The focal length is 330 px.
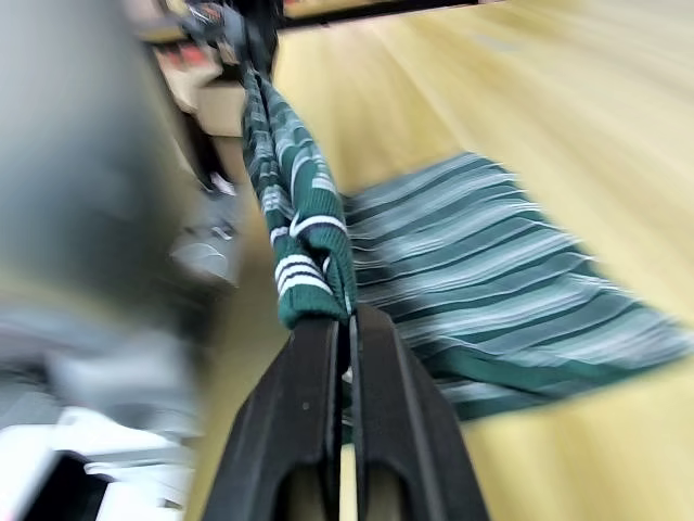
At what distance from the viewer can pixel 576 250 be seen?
21.1cm

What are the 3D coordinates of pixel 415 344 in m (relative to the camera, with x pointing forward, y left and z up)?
(0.182, -0.038, -0.036)

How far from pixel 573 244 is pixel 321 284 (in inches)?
7.84

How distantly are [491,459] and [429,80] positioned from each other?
0.468 m

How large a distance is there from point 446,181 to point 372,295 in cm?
13.1

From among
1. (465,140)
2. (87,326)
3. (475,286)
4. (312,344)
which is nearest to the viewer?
(312,344)

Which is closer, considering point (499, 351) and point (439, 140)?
point (499, 351)

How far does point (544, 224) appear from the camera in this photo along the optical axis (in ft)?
0.746

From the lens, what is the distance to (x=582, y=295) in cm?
18.9

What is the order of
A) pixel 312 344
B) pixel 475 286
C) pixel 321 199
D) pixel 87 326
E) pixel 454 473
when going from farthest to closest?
1. pixel 475 286
2. pixel 87 326
3. pixel 321 199
4. pixel 312 344
5. pixel 454 473

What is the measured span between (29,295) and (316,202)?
12.9 centimetres

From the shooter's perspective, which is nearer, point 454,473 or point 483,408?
point 454,473

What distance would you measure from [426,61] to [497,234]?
1.339ft

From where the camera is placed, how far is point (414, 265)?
22.4cm

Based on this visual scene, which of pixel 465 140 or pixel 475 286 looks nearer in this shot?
pixel 475 286

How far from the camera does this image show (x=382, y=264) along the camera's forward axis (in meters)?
0.229

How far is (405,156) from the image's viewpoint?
0.325m

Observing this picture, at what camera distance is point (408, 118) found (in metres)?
0.382

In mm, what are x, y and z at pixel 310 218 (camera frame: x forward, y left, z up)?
(104, 11, 19)

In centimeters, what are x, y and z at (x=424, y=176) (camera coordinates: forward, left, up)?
(28.9, -6.8, 9.1)

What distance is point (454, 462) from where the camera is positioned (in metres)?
0.054

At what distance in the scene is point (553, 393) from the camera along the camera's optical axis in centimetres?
16.0
